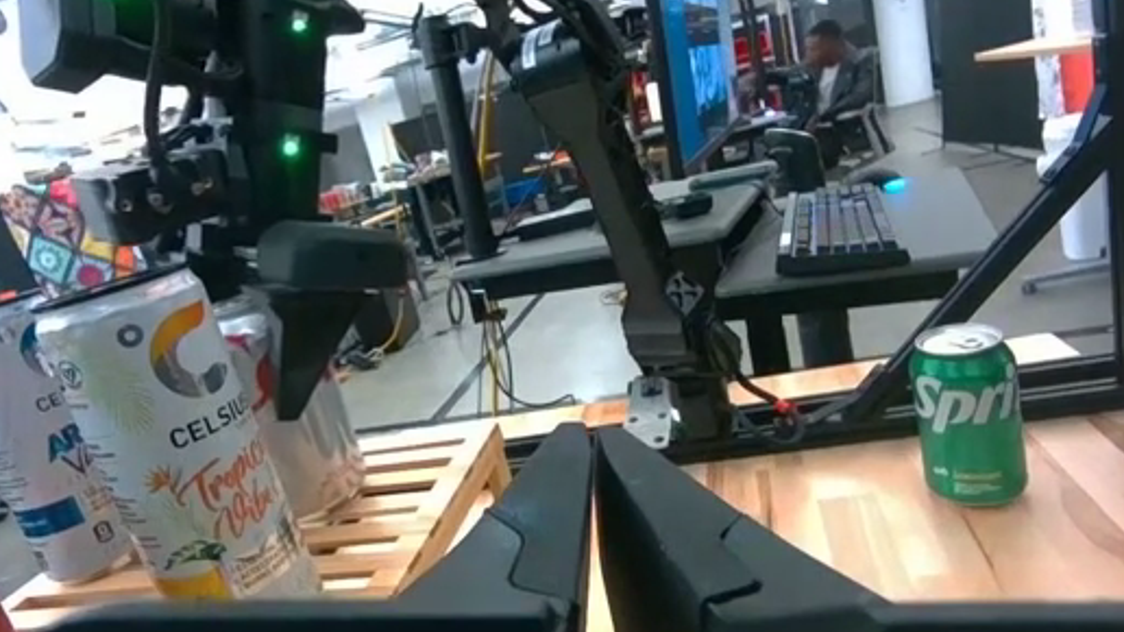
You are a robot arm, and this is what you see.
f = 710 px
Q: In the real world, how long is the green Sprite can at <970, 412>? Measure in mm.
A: 132 millimeters
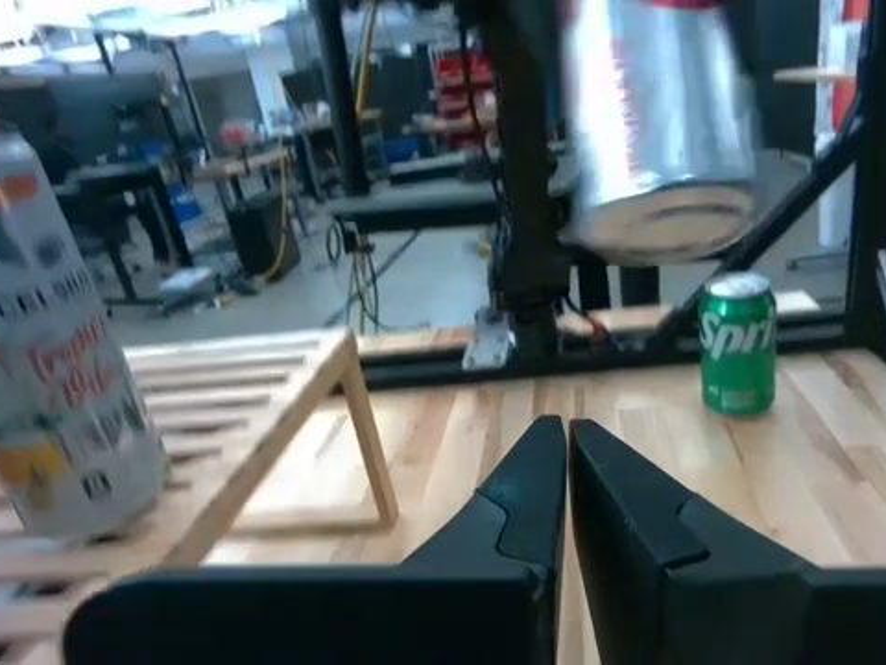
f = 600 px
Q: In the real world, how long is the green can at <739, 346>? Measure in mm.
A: 131 millimeters
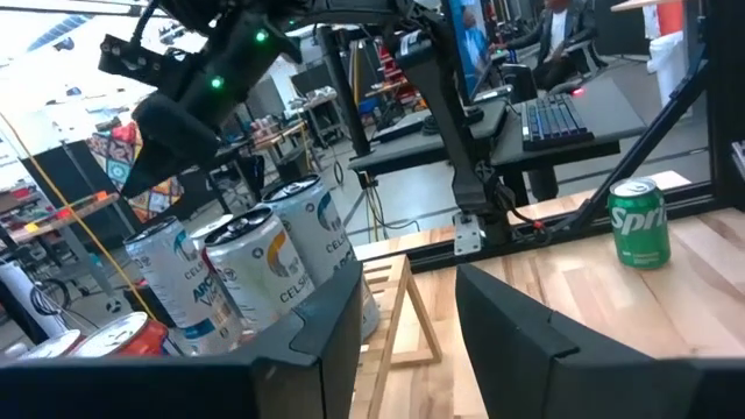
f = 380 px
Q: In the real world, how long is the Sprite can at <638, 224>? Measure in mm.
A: 134 millimeters
